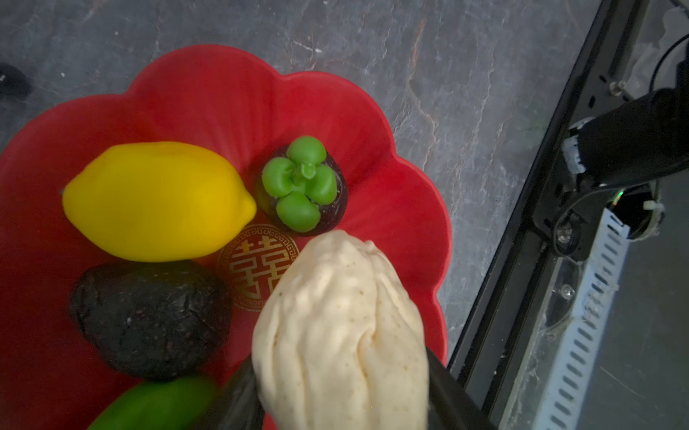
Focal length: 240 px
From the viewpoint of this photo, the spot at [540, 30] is 27.4 centimeters away.
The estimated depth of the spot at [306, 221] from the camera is 13.6 centimeters.
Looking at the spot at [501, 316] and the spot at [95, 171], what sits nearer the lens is the spot at [95, 171].
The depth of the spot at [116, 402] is 11.2 centimeters.
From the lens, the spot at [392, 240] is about 17.6 centimeters away.
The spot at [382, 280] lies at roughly 9.0 centimeters from the camera.
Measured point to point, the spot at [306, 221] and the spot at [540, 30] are 34.7 centimeters apart.
